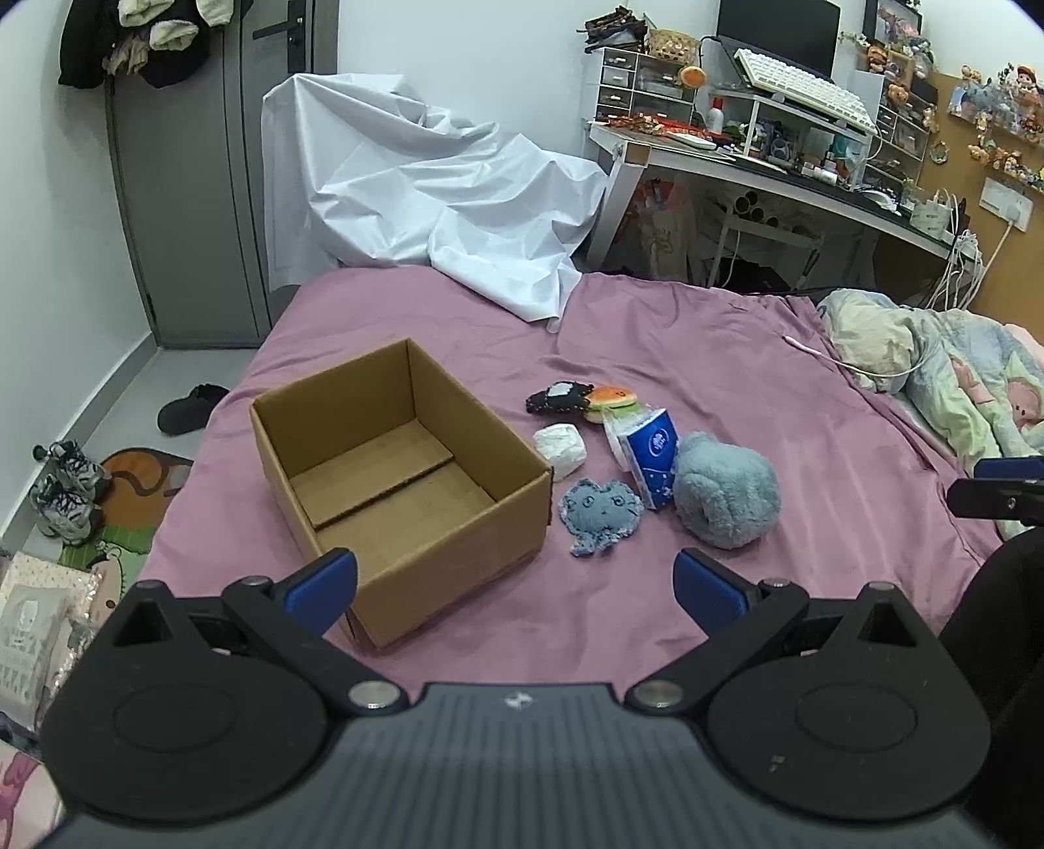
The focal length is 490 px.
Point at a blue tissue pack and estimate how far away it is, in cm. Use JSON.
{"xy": [650, 440], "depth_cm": 38.8}
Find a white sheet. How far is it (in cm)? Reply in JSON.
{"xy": [375, 175], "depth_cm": 74.6}
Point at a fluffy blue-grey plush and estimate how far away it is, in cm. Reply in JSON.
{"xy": [726, 488], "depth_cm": 32.9}
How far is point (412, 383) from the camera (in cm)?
44.4
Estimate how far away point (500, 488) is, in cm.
38.3
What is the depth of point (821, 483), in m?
0.43
